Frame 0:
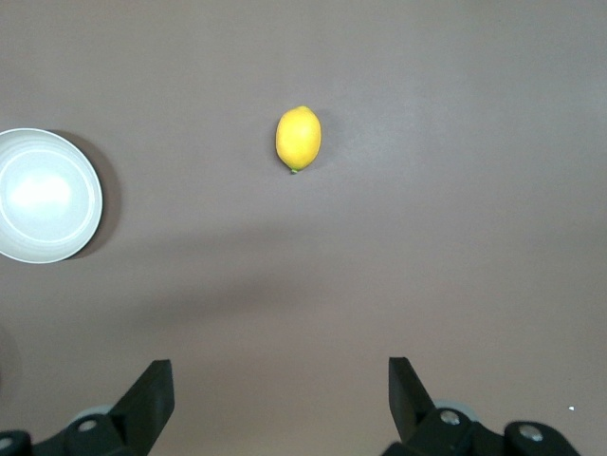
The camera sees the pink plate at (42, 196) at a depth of 54.7 cm.
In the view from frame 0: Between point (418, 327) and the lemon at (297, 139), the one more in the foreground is the lemon at (297, 139).
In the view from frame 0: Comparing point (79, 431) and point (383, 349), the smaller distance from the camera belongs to point (79, 431).
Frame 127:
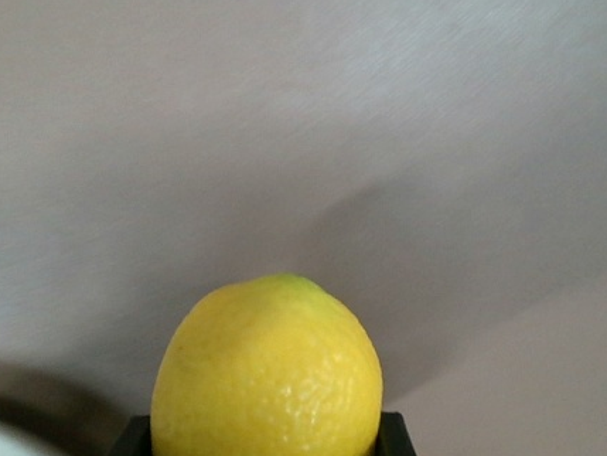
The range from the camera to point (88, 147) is 20.4 cm.
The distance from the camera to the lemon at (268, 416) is 12.4 cm.
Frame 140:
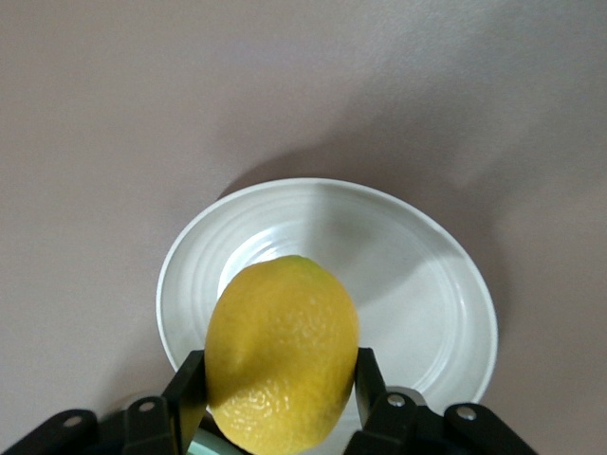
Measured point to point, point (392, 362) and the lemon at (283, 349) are 13.0 cm apart.
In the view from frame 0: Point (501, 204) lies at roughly 57.6 cm from the camera.
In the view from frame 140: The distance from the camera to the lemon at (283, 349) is 12.4 cm.
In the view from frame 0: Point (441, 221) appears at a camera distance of 57.7 cm.
